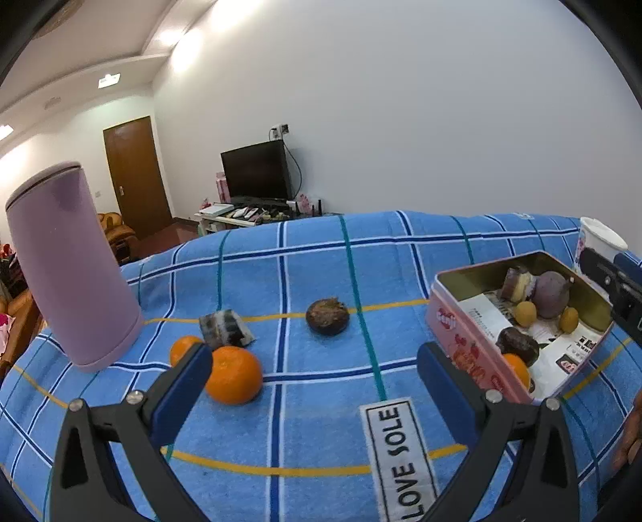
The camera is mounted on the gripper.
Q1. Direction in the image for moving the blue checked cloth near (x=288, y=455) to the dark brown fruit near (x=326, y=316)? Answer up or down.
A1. up

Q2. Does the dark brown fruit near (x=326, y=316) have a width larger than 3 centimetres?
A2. yes

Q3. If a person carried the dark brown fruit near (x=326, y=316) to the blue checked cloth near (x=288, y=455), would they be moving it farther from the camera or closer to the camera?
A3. closer

